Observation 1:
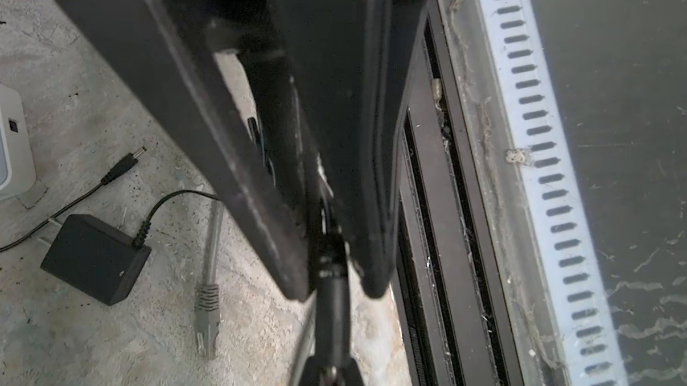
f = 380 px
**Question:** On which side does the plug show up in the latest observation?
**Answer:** left

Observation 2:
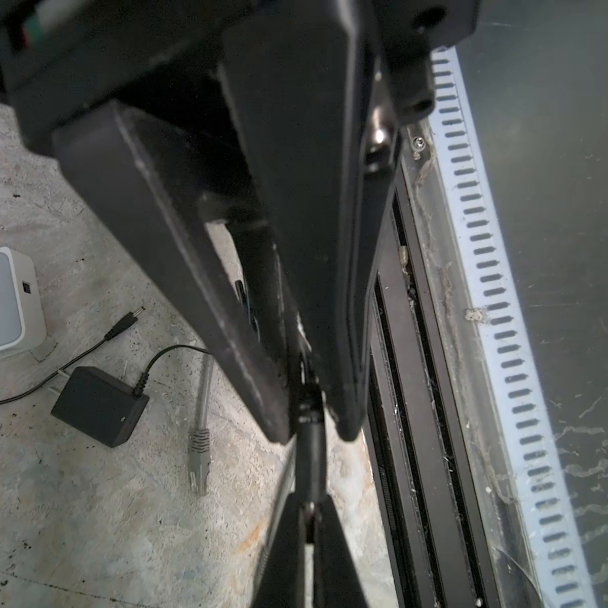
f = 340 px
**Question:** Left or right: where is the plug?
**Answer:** left

